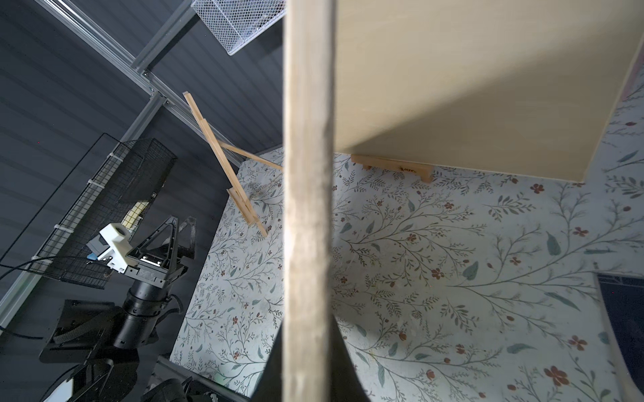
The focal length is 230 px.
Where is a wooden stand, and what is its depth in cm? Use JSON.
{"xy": [421, 169], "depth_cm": 44.9}
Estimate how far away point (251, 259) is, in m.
0.686
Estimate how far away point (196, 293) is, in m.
0.757
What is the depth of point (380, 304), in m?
0.425
